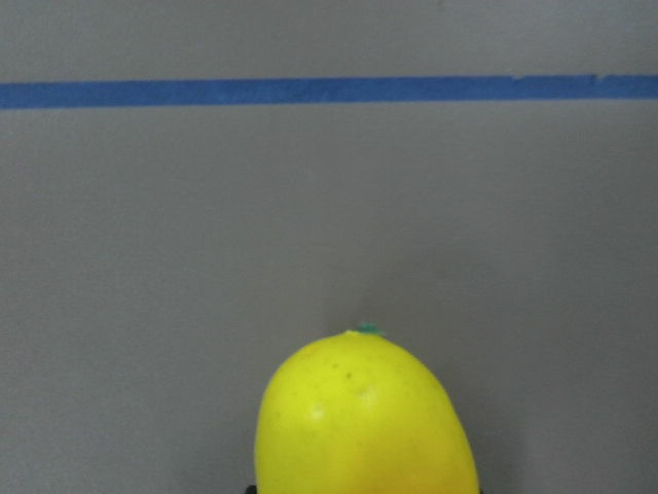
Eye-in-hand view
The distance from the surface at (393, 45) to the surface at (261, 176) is 73 millimeters.
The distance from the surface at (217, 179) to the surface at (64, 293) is 71 millimeters.
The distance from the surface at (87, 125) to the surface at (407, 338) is 146 millimeters.
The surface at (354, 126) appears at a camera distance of 185 millimeters.
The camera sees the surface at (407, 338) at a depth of 183 millimeters.
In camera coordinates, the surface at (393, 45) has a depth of 187 millimeters.
